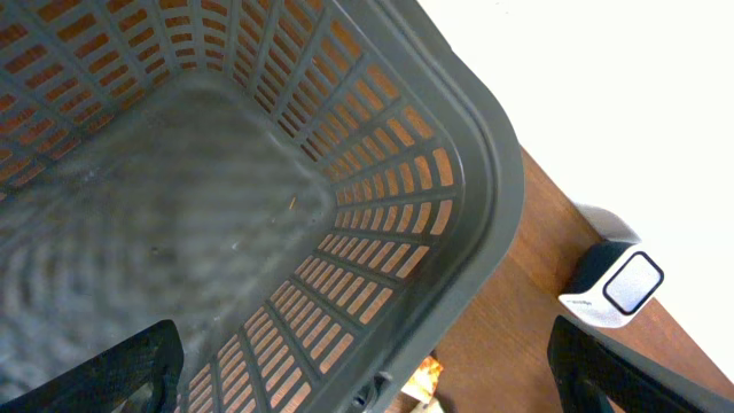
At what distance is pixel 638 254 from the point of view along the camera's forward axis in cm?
52.6

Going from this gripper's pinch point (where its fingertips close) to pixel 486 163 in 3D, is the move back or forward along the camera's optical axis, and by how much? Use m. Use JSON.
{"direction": "forward", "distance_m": 0.120}

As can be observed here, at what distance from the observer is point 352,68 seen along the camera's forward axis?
0.822ft

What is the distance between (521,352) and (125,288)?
0.523m

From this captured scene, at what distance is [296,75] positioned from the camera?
30.8 cm

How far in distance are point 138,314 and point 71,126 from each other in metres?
0.186

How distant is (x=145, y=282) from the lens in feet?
1.220

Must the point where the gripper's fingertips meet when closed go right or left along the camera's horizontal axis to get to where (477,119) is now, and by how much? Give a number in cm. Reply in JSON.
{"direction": "right", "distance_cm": 6.3}

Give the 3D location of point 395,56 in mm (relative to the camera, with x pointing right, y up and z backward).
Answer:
(15, 87, -213)

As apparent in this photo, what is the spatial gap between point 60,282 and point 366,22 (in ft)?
1.202

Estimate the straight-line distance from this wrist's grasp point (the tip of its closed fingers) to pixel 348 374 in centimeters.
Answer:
11.2

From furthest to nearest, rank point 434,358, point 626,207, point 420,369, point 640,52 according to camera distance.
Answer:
point 626,207 > point 434,358 > point 420,369 > point 640,52

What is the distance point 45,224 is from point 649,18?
0.600 m

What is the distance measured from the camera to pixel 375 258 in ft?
0.951

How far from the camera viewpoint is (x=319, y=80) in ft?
0.960

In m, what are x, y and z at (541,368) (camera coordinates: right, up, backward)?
(0.265, -0.246, -0.564)

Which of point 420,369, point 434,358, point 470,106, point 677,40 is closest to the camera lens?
point 470,106

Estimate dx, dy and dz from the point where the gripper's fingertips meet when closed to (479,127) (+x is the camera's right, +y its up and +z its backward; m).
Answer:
(0.065, 0.079, -0.118)

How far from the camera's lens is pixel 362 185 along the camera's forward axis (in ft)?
1.218

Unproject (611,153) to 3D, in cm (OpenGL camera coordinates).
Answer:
(32.4, 7.3, -49.2)

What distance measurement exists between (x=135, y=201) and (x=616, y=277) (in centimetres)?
61.9

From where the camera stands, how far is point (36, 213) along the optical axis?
34.3 centimetres

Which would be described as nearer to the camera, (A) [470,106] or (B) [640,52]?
(A) [470,106]

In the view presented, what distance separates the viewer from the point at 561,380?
3.45 inches

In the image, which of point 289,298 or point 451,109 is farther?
point 289,298

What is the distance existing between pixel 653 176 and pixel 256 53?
0.501 m

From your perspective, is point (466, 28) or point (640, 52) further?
point (466, 28)
